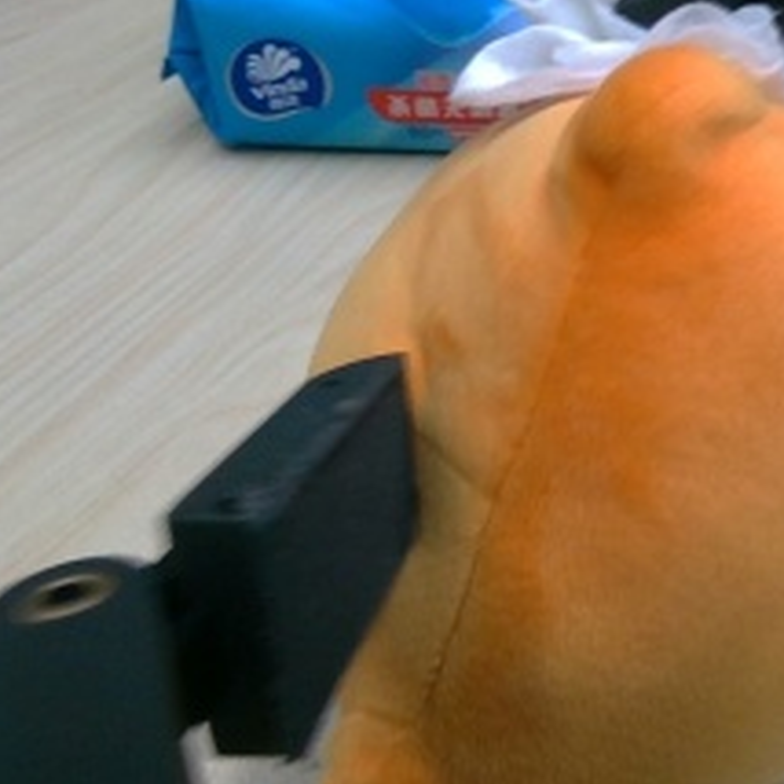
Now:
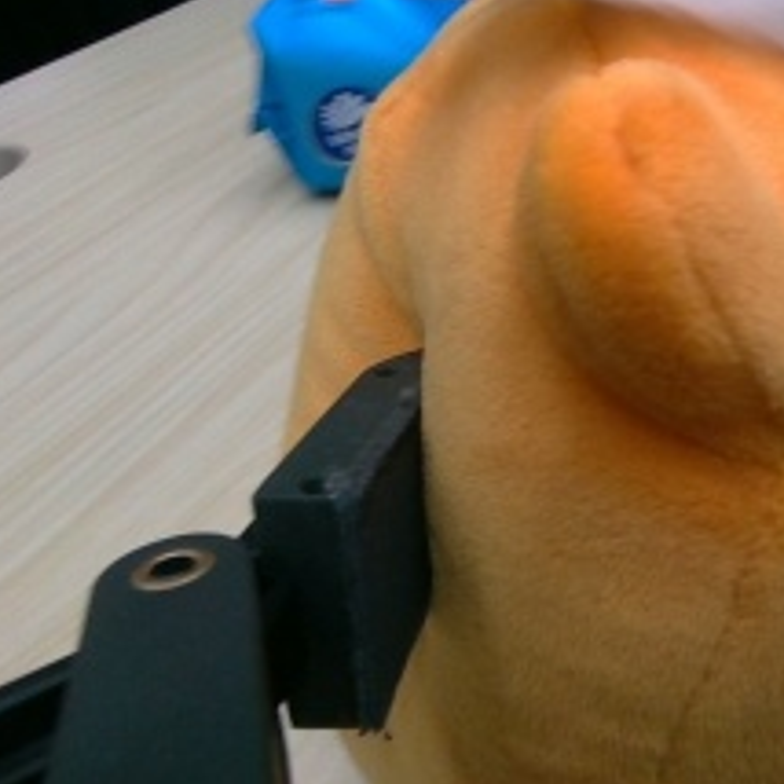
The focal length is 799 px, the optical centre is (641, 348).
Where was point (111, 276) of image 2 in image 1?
[0, 220]
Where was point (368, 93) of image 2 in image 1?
[296, 47]
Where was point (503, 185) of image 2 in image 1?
[559, 165]
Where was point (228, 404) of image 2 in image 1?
[155, 360]
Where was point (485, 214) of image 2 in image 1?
[541, 190]
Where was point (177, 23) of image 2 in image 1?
out of view
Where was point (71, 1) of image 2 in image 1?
out of view
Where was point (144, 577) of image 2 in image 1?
on the gripper
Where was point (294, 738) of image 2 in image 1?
hidden
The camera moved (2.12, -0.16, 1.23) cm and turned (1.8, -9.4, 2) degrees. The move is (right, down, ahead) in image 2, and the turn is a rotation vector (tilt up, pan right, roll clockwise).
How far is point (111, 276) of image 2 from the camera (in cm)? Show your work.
Same point in image 1: (0, 220)
Lens distortion: too large to triangulate
Estimated depth ≈ 28.6 cm
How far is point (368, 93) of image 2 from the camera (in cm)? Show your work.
Same point in image 1: (296, 47)
Lens distortion: small
Corrected for the turn = (296, 47) rotated by (-1.8, 9.4, -2) degrees = (436, 100)
Shift in x = 436 − 368 = 68 px
Pixels from centre = 436 − 641 = -205 px
Depth = (focal length × move right − pixels from centre × move ahead) ÷ shift = (799 × 2.12 − (-205) × 1.23) ÷ 68 = (1693.88 − (-252.15)) ÷ 68 = 1946.03 ÷ 68 = 28.6 cm
